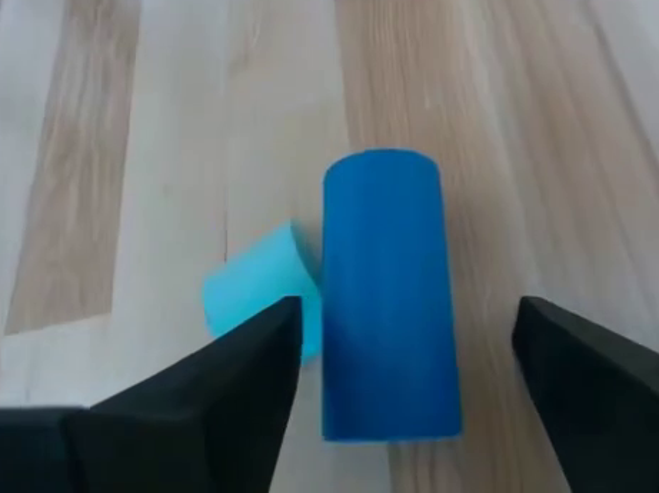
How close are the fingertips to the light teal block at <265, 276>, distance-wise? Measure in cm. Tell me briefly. I'd put it at 4cm.
